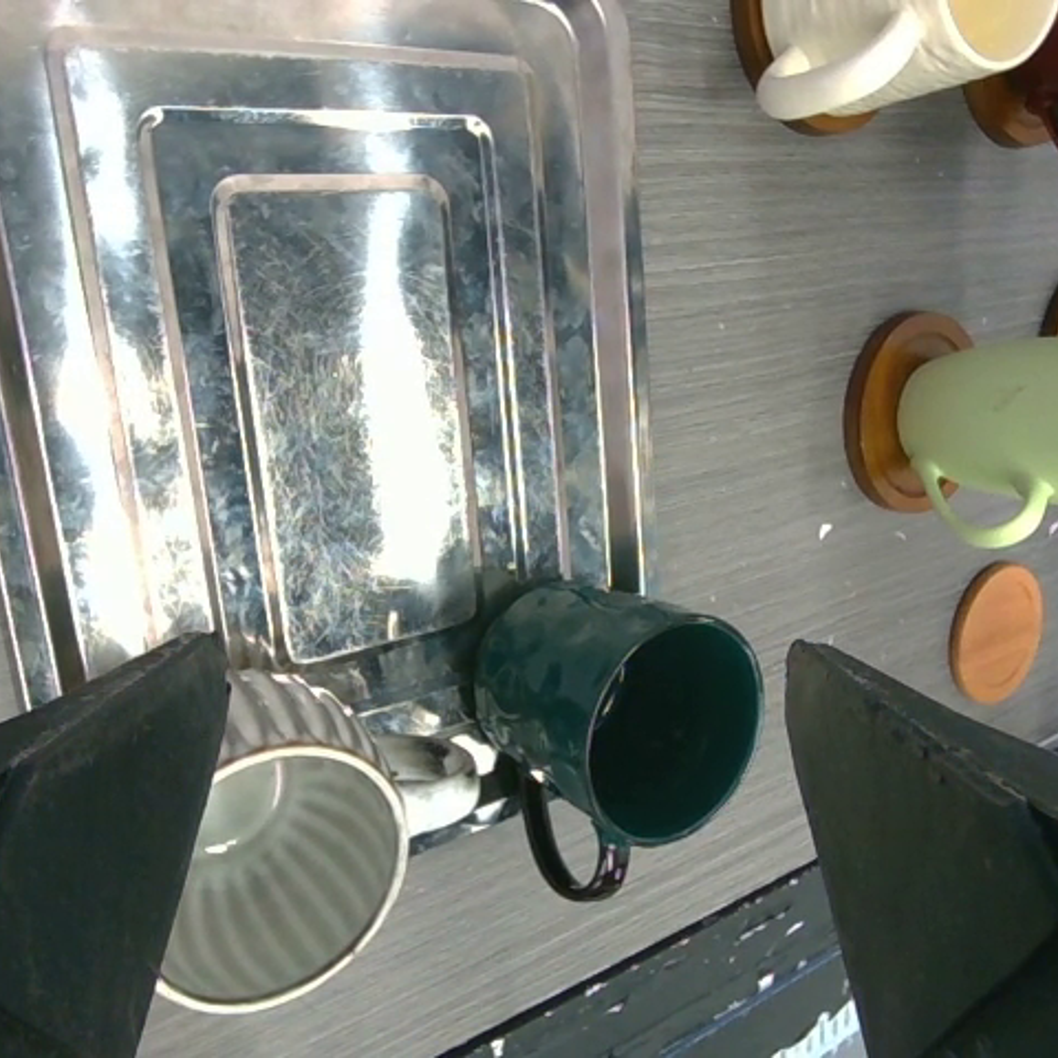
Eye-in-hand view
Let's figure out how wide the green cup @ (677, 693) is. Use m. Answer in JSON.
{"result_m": 0.100}

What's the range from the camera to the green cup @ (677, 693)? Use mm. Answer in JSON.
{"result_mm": 402}

